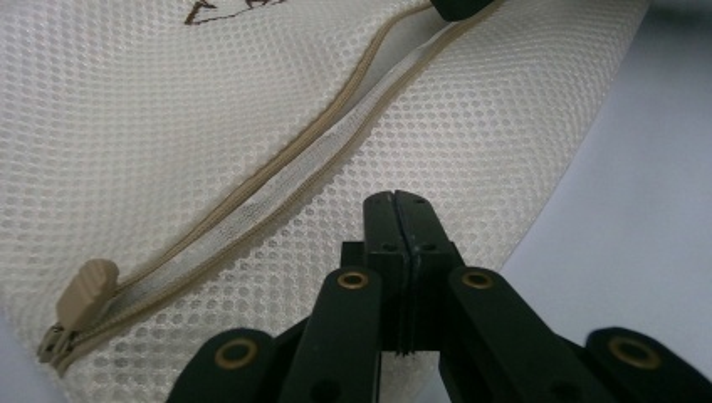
Report the depth value at the bag at (209, 108). Answer: The bag at (209, 108) sits about 140mm away.
how far point (202, 267) from the bag at (209, 108) Answer: ~71mm
How far does the camera sit from point (41, 150)? Answer: It's 127mm away.
